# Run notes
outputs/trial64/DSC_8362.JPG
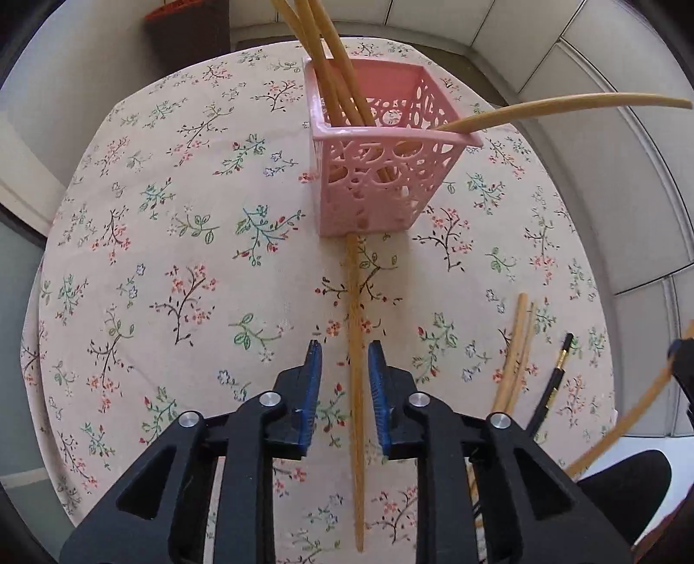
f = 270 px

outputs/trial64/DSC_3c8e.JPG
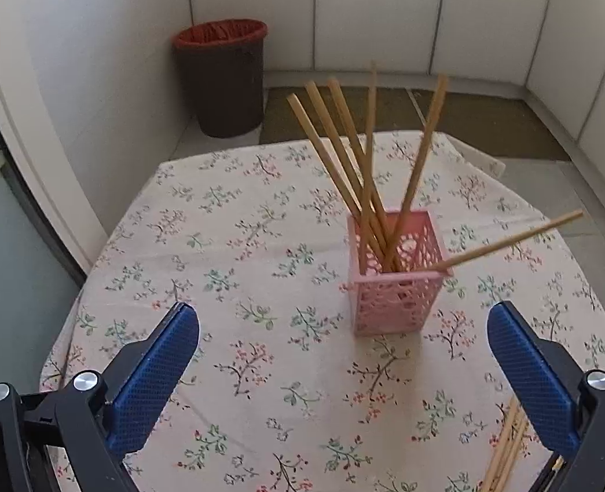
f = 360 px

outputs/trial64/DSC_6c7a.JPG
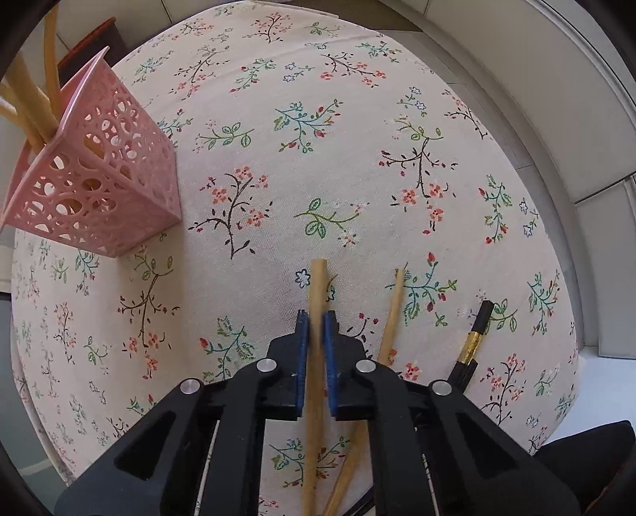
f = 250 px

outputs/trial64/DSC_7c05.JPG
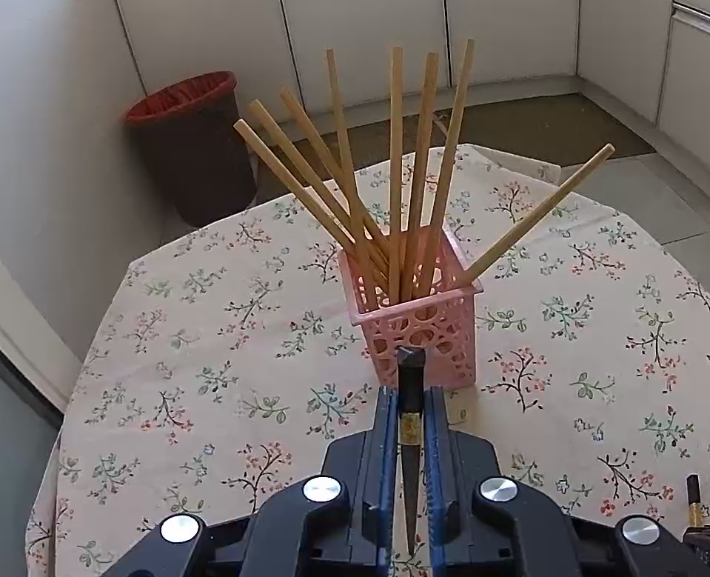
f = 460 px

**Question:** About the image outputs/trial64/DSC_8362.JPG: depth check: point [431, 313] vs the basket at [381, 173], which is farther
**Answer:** point [431, 313]

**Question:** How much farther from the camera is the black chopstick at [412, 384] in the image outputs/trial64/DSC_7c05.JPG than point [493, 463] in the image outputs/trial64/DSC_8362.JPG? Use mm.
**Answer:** 72

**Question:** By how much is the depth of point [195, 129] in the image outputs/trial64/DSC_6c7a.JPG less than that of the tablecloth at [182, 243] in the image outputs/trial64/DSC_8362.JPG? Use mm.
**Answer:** 23

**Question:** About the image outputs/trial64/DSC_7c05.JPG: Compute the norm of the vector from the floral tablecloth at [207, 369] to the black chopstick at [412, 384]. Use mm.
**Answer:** 303

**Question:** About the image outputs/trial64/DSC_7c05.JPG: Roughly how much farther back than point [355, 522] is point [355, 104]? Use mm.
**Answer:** 1099

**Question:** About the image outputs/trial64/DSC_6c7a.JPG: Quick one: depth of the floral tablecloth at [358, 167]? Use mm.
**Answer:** 141

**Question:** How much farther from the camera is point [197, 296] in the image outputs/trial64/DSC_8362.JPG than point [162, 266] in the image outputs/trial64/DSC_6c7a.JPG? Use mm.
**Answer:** 31

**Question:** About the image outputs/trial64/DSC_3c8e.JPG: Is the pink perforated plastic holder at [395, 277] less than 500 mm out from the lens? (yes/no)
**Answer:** Yes.

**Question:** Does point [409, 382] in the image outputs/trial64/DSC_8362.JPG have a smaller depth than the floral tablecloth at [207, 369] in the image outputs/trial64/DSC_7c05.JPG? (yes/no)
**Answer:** Yes.

